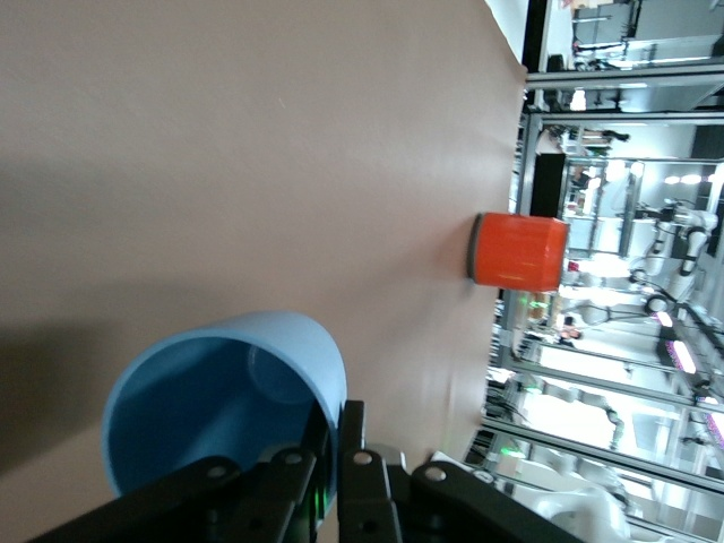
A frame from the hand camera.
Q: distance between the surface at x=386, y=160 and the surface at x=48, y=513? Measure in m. 0.464 m
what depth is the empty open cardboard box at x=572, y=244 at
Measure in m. There isn't an empty open cardboard box in this view.
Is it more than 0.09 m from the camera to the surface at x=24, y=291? yes
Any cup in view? yes
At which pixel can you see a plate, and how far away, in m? I can't tell, because I don't see any plate.
